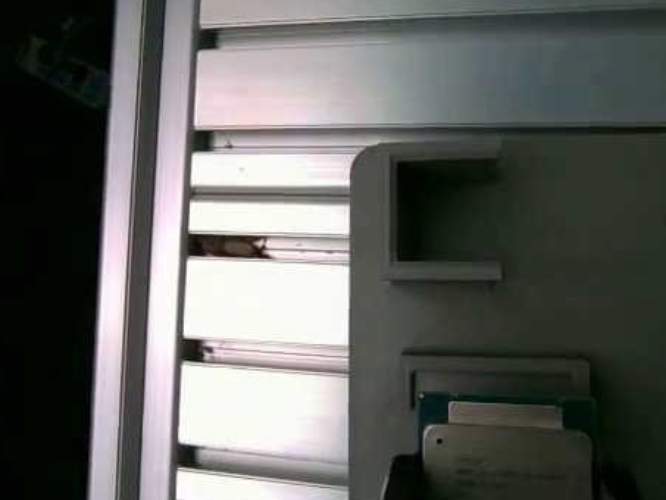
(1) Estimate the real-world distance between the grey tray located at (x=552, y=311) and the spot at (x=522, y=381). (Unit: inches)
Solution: about 0.9 inches
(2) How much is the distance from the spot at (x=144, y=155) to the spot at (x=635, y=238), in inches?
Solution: about 6.3 inches
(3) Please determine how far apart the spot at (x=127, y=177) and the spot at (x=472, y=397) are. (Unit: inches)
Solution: about 5.4 inches
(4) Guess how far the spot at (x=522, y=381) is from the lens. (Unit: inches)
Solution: about 6.3 inches
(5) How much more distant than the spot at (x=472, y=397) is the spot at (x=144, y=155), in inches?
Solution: about 2.6 inches
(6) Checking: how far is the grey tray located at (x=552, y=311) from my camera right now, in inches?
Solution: about 6.5 inches
